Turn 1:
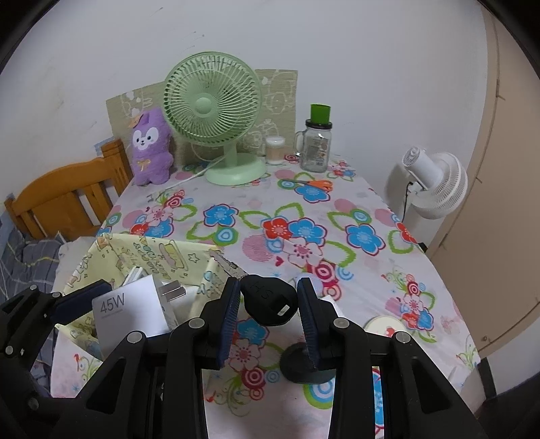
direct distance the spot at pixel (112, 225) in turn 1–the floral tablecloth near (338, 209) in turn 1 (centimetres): 52
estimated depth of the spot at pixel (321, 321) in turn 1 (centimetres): 8
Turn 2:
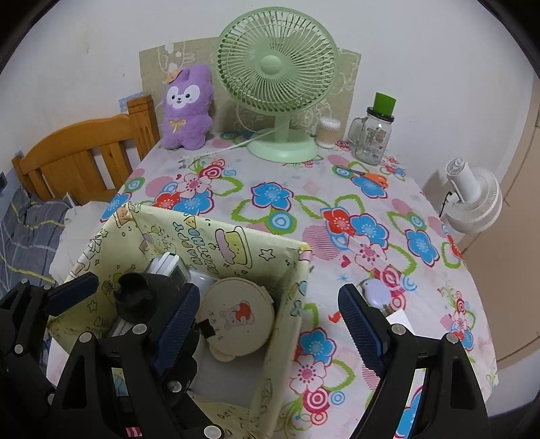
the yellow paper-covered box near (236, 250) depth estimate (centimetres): 18
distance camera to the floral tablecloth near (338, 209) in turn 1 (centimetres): 43
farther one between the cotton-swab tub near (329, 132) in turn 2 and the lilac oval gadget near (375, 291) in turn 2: cotton-swab tub
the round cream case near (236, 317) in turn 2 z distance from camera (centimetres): 17
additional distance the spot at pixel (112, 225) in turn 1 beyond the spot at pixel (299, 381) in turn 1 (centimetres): 20
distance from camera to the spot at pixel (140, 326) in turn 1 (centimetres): 10
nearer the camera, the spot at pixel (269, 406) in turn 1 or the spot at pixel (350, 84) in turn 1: spot at pixel (269, 406) in turn 1
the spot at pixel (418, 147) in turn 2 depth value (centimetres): 55
